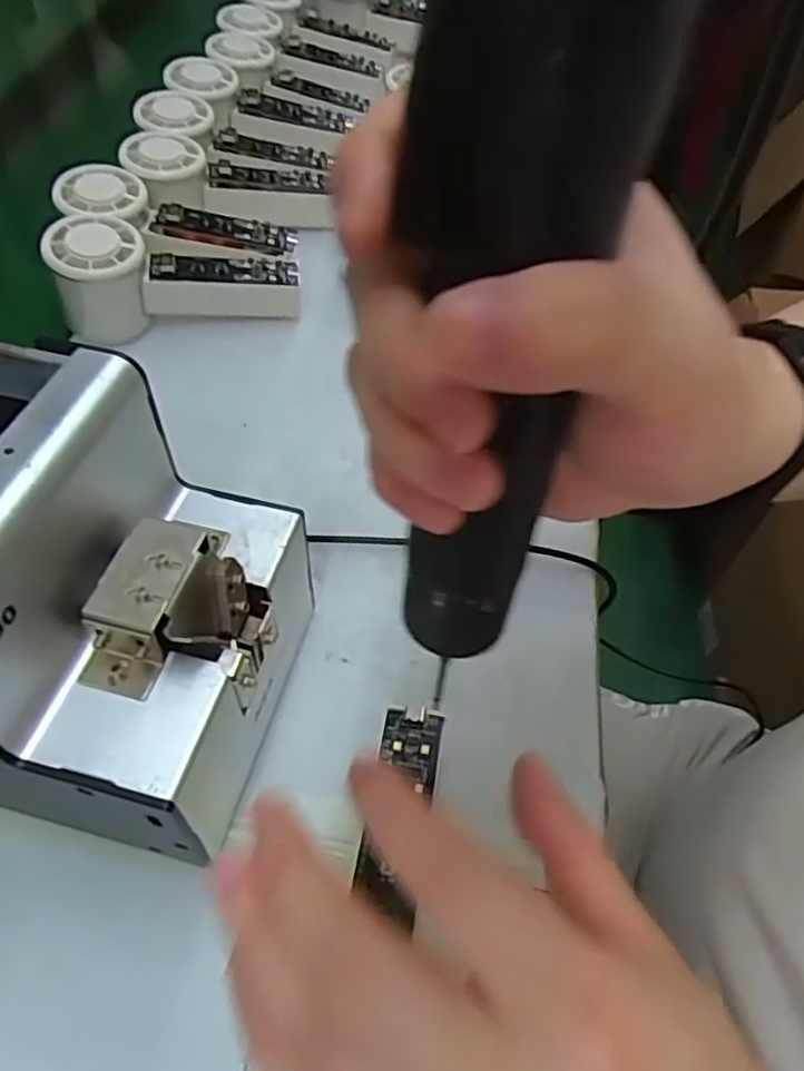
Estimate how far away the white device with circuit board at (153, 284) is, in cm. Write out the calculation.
Edges: (52, 277), (300, 277)
Real size ≈ 15.6 cm
Size in the image = 300 - 52 = 248 px
Focal length ≈ 710 px
Distance from the camera = focal length * real size / size in the image = 710 * 15.6 / 248 = 44.7 cm
